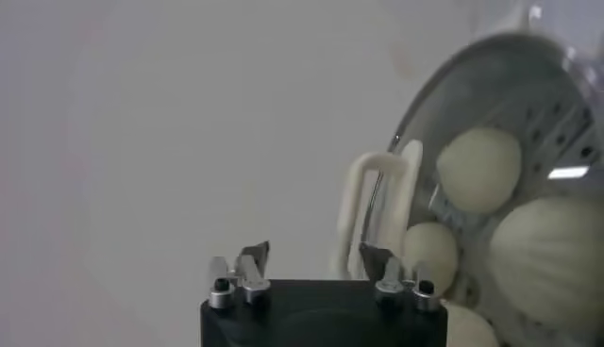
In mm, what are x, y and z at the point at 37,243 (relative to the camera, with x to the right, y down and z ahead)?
(-424, 104, 493)

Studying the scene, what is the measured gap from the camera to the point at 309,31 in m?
0.640

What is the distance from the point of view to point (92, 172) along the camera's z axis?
1.706 feet

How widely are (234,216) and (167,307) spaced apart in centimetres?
19.4

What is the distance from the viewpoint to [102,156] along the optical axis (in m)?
0.526

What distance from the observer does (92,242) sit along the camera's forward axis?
515 mm

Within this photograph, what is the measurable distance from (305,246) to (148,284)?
284 millimetres

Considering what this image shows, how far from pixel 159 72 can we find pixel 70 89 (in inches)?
5.80

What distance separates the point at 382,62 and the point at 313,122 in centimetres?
20.3

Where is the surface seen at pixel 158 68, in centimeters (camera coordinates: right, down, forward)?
(-26.1, -20.0, 56.1)

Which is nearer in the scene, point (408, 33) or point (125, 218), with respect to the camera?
point (125, 218)

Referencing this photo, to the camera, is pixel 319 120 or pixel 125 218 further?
pixel 319 120

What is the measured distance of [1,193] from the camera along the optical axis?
0.481 meters

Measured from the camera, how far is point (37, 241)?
0.493m

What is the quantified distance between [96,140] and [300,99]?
0.372 metres

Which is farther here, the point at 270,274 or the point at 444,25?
the point at 444,25

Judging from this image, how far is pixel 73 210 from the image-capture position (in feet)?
1.672

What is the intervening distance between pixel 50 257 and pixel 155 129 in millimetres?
265

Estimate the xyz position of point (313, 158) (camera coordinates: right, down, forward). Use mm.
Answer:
(23, -39, 620)

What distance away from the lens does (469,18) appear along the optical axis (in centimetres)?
70.5

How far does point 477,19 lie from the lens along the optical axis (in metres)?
0.708
